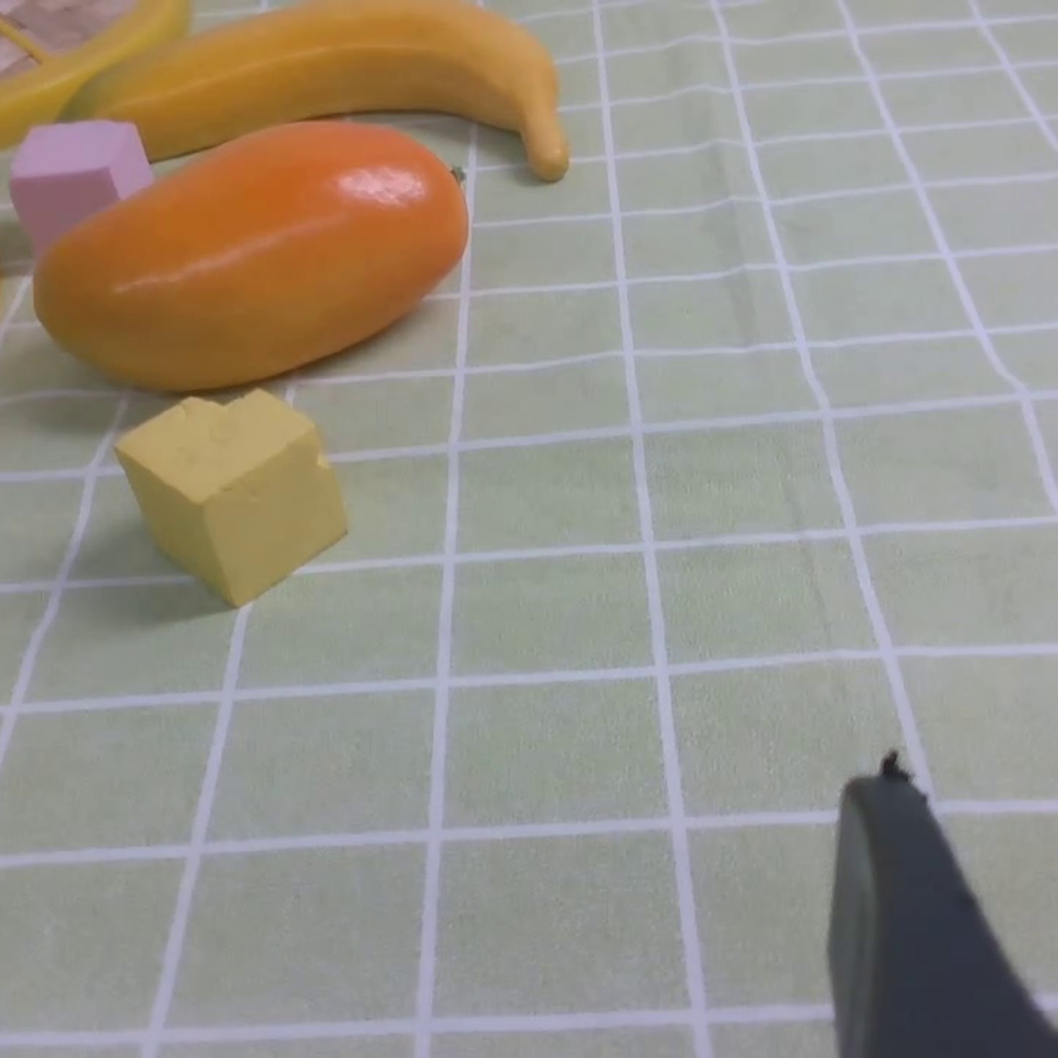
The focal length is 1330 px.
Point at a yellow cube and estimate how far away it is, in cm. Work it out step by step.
Location: (235, 488)
Edge pixels: (186, 399), (287, 574)
Size in pixels = √((287 - 186)² + (574 - 399)²) = 202 px
Physical size ≈ 4.9 cm
Distance = focal length × physical size / size in pixels = 1330 × 4.9 / 202 = 32.3 cm
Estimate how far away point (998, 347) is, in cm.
36.5
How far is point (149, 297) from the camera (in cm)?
36.0
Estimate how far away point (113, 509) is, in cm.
35.2
